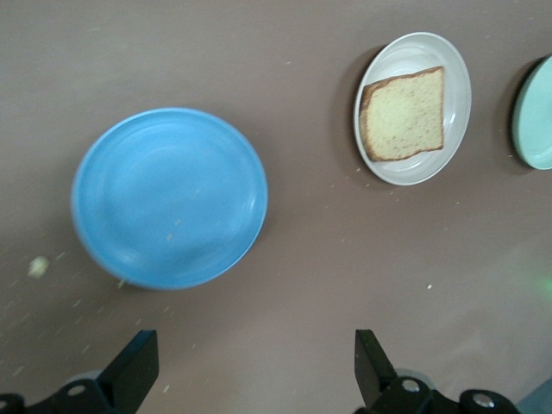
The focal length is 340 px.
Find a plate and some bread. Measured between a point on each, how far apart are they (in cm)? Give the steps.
Plate: at (169, 197), depth: about 36.9 cm
Bread: at (401, 107), depth: about 43.5 cm
Difference in the image plane: about 30.6 cm
Depth difference = 43.5 - 36.9 = 6.6 cm
Total distance = sqrt(difference in the image plane^2 + depth difference^2) = sqrt(30.6^2 + 6.6^2) = 31.3 cm
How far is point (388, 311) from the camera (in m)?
0.569
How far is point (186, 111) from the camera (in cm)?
33.9
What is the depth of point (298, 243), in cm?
46.1
